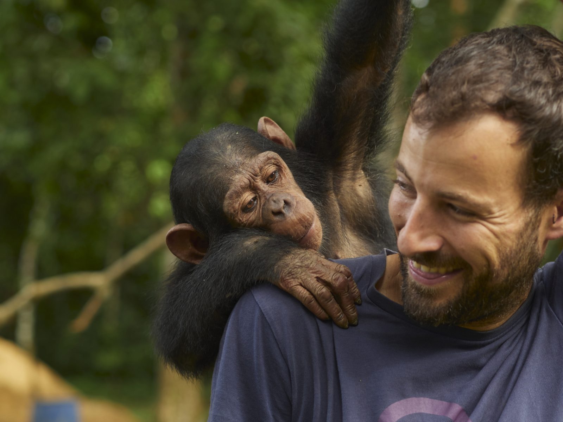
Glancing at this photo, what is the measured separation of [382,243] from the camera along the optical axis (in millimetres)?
3318

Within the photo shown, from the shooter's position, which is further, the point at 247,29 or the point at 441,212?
the point at 247,29

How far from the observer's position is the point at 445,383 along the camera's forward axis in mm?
1468

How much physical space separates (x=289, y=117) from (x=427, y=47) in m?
5.06

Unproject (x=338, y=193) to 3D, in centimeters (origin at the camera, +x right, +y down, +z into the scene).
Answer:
(29, -9, 323)

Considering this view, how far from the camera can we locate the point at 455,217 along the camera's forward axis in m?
1.42

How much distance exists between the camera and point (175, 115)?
6.18 metres

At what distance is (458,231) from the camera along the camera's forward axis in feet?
4.65

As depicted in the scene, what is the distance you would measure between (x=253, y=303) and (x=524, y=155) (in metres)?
0.71

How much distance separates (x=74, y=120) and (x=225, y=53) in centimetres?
161

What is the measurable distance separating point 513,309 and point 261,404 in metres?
0.68

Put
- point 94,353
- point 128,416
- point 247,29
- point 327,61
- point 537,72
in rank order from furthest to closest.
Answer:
point 94,353 → point 128,416 → point 247,29 → point 327,61 → point 537,72

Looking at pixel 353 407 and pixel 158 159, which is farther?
pixel 158 159

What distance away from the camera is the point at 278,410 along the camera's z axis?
4.77 ft

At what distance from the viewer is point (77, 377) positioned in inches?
620

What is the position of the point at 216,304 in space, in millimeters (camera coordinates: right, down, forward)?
(-236, 339, 2352)

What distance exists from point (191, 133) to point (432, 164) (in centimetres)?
439

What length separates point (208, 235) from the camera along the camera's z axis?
2863 mm

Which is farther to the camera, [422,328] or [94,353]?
[94,353]

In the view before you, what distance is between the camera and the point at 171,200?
2.98 m

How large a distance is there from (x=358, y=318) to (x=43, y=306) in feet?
51.8

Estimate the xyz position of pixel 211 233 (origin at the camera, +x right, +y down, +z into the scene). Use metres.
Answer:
(-0.31, 0.10, 2.85)

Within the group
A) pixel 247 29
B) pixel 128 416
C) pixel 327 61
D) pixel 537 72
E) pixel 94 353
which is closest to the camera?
pixel 537 72
